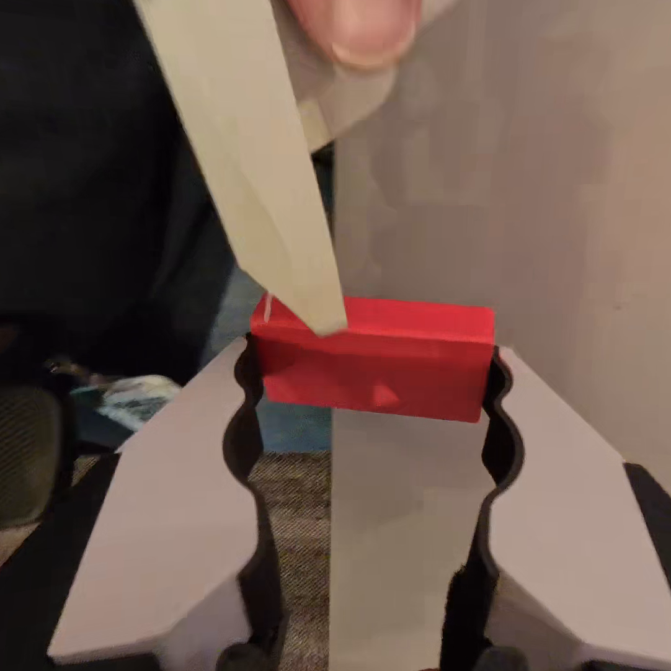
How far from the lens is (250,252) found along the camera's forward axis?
3.65 inches

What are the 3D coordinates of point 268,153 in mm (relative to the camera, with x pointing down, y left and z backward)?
(-27, 10, -80)

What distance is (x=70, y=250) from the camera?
0.27m

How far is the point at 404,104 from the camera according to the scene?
0.29m

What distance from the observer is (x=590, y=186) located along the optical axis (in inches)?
9.52

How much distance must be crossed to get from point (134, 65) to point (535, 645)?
31.4 centimetres

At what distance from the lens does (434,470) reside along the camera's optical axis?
232mm

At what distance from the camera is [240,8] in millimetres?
71

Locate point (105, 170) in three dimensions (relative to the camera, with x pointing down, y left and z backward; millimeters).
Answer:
(-80, 114, -274)

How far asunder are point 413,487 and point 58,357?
0.661 feet

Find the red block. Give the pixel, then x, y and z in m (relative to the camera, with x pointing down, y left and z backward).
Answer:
(374, 364), at (0.008, -0.011, -0.129)

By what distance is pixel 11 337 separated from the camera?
0.816 ft

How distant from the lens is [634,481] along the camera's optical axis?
8.0 cm
